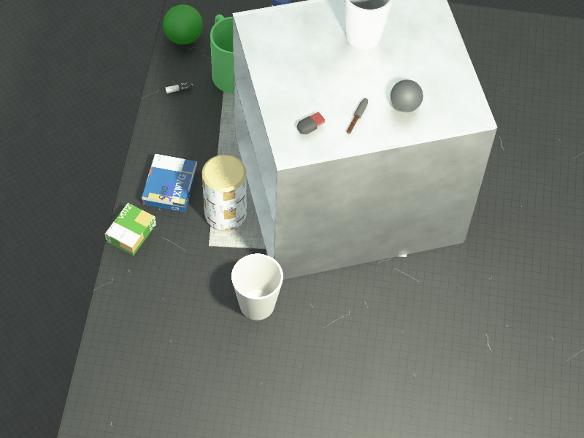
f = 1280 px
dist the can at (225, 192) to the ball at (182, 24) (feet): 1.2
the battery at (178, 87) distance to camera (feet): 7.0
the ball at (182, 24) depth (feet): 7.0
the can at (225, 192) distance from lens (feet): 6.2
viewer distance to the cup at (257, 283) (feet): 6.3
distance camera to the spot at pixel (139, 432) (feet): 6.0
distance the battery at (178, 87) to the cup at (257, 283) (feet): 1.3
